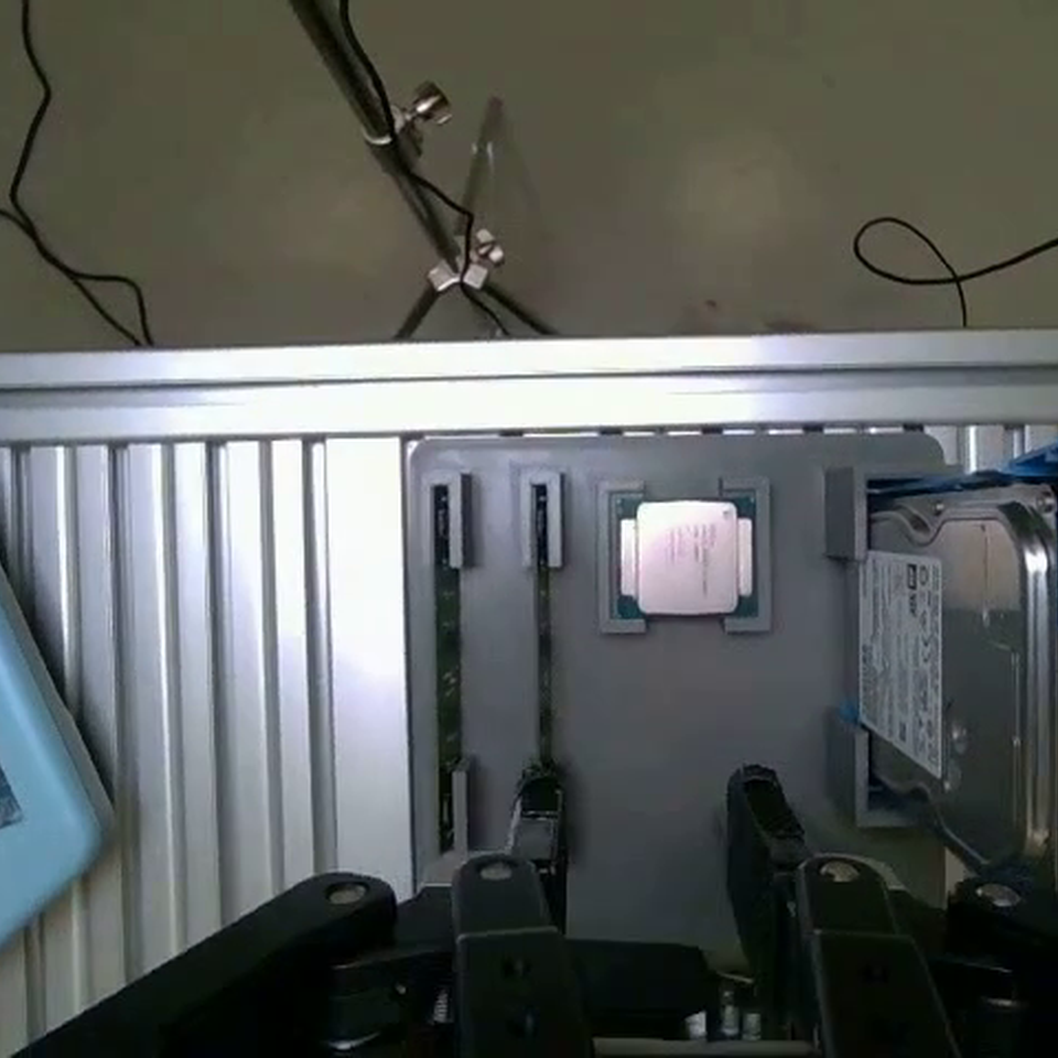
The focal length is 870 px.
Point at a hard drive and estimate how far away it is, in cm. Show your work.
Position in the image: (964, 754)
Edge pixels: (958, 492), (958, 856)
Apparent size = 856 - 492 = 364 px
Actual size ≈ 9.7 cm
Distance = focal length · actual size / apparent size = 870 · 9.7 / 364 = 23.2 cm
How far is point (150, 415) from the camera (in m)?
0.344
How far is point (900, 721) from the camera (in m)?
0.270
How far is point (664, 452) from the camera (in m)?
0.334
